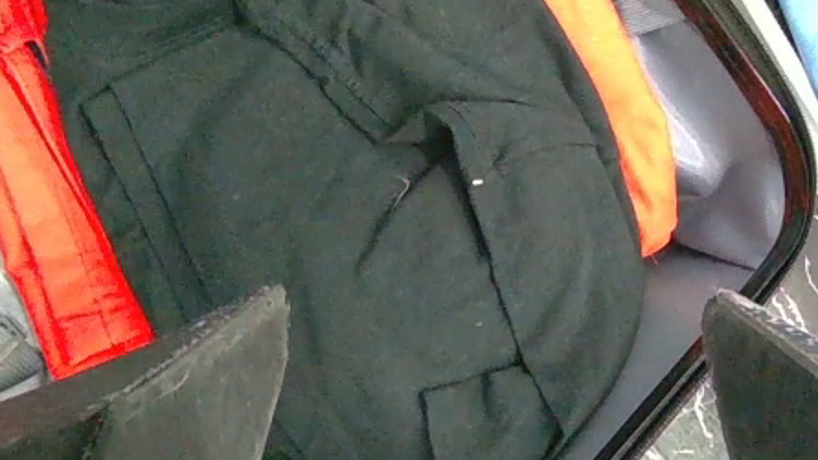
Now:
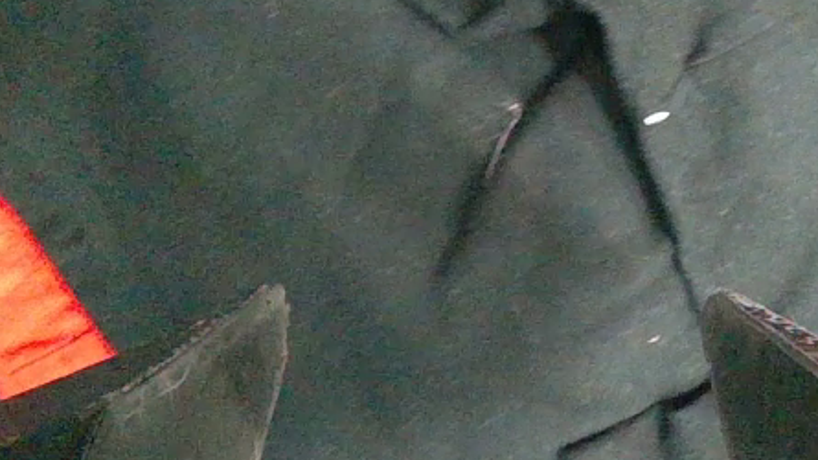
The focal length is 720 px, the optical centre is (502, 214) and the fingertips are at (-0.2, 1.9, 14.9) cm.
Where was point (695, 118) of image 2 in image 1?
[499, 190]
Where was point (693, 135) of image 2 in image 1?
[498, 199]
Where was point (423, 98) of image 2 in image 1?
[358, 173]
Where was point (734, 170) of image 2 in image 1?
[520, 222]
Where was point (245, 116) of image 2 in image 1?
[261, 174]
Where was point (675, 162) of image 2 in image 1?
[489, 212]
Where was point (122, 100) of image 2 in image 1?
[193, 160]
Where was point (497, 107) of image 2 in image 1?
[397, 180]
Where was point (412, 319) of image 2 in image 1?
[338, 294]
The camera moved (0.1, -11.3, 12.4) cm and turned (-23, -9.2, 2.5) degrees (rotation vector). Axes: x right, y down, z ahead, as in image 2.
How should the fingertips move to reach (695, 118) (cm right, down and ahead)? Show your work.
Same point in image 1: (499, 190)
Lens distortion: small
Corrected for the turn = (499, 190) rotated by (23, 9.2, -2.5) degrees = (615, -126)
Shift in y = -126 - 118 = -244 px
Pixels from centre = -126 - 214 = -340 px
Depth = (focal length * move down - pixels from centre * move ahead) / shift = (720 * (-11.3) - (-340) * 12.4) / (-244) = (-8136 - (-4216)) / (-244) = -3920 / (-244) = 16.1 cm
Right of the camera = (x - centre x) * depth / focal length = (695 - 502) * 16.1 / 720 = 4.3 cm
Down from the camera = (y - centre y) * depth / focal length = (118 - 214) * 16.1 / 720 = -2.1 cm
From the fingertips = (right, down, depth) - fingertips = (4.3, -2.1, 16.1) - (-0.2, 1.9, 14.9) = (4.5, -4.0, 1.2) cm
Would the fingertips close on that exact spot? no
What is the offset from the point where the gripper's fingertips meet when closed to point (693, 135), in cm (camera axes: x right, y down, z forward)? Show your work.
Same point in image 1: (498, 199)
Lens distortion: small
Corrected for the turn = (498, 199) rotated by (23, 9.2, -2.5) degrees = (614, -115)
Shift in y = -115 - 135 = -250 px
Pixels from centre = -115 - 214 = -329 px
Depth = (focal length * move down - pixels from centre * move ahead) / shift = (720 * (-11.3) - (-329) * 12.4) / (-250) = (-8136 - (-4079.6)) / (-250) = -4056.4 / (-250) = 16.2 cm
Right of the camera = (x - centre x) * depth / focal length = (693 - 502) * 16.2 / 720 = 4.3 cm
Down from the camera = (y - centre y) * depth / focal length = (135 - 214) * 16.2 / 720 = -1.8 cm
From the fingertips = (right, down, depth) - fingertips = (4.3, -1.8, 16.2) - (-0.2, 1.9, 14.9) = (4.5, -3.7, 1.3) cm
Would the fingertips close on that exact spot? no
